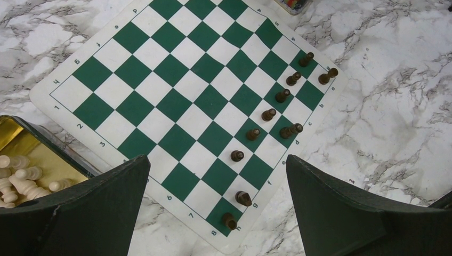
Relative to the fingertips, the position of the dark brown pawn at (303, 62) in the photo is higher.
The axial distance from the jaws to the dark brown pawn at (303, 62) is 23.2 cm.
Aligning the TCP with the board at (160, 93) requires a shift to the left.
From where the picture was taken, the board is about 32.1 cm away.
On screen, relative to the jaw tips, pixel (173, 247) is lower.
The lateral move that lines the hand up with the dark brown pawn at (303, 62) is 12.8 cm to the right.
